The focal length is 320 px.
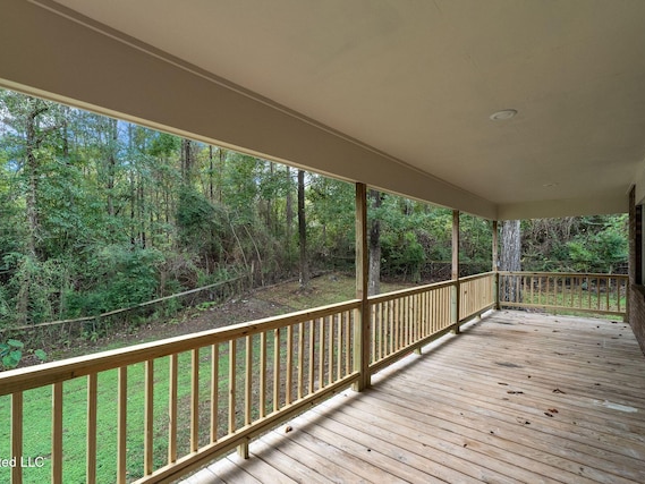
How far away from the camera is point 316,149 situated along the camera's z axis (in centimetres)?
264

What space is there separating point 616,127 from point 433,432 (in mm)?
2954

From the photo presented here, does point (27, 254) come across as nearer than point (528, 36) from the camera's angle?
No

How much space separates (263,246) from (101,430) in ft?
19.5

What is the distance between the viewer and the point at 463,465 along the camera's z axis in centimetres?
210

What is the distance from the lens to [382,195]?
31.7ft

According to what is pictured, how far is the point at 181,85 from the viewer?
5.68 feet

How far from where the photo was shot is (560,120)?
2.66m

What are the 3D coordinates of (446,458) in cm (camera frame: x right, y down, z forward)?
(81, 143, 216)

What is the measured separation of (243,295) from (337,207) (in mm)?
3430

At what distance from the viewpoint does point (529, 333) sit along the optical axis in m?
5.48

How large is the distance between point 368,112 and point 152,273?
595cm

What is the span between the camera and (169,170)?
23.8 feet

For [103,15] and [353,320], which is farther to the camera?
[353,320]

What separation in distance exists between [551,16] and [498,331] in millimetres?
5287

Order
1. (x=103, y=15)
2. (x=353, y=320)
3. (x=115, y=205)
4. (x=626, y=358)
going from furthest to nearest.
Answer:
(x=115, y=205)
(x=626, y=358)
(x=353, y=320)
(x=103, y=15)

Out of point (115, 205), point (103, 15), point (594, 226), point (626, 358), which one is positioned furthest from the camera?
point (594, 226)

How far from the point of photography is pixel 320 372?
9.40 feet

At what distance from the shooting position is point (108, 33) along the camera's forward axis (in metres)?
1.43

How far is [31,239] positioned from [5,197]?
69 centimetres

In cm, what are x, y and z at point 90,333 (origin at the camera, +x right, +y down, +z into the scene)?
(-408, 161, 541)

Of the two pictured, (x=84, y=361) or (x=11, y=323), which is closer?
(x=84, y=361)

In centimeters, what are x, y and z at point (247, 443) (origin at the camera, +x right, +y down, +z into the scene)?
(-50, 135, 212)
